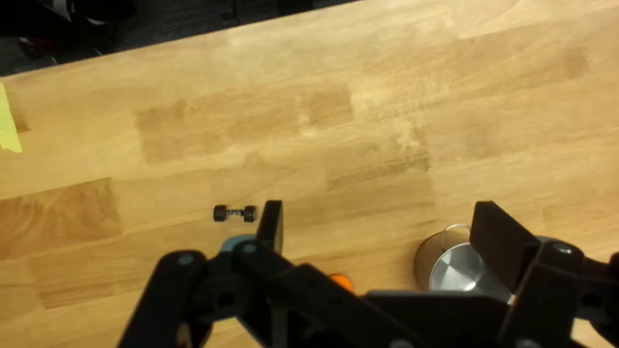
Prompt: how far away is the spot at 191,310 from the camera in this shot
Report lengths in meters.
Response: 0.094 meters

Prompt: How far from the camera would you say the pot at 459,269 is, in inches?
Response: 16.0 inches

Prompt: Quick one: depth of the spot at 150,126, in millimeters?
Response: 444 millimeters

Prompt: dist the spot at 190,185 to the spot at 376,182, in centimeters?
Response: 23.6 centimeters

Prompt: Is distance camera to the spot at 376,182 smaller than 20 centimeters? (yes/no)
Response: no

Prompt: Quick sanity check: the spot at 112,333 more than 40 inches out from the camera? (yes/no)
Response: no

